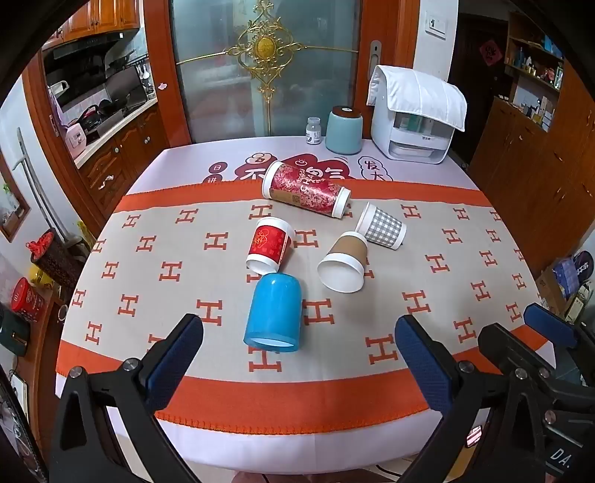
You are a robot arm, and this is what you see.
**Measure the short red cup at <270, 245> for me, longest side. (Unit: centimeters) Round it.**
10 cm

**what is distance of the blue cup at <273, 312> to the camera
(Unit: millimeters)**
291 mm

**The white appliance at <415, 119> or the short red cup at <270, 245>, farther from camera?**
the white appliance

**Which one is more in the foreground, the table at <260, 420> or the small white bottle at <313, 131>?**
the table

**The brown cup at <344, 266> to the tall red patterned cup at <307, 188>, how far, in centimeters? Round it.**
19 cm

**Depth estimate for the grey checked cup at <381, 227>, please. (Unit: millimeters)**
395 mm

